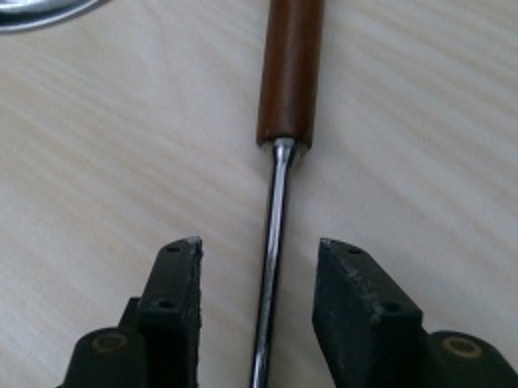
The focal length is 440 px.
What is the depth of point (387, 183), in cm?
14.0
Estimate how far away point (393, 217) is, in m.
0.138
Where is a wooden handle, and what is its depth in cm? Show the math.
Location: (295, 35)
Opposite edges: (264, 70), (316, 75)
Apparent size = √((316 − 264)² + (75 − 70)²) = 52 px
Actual size ≈ 1.6 cm
Distance from the camera = focal length × actual size / apparent size = 440 × 1.6 / 52 = 13.5 cm
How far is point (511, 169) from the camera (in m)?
0.136
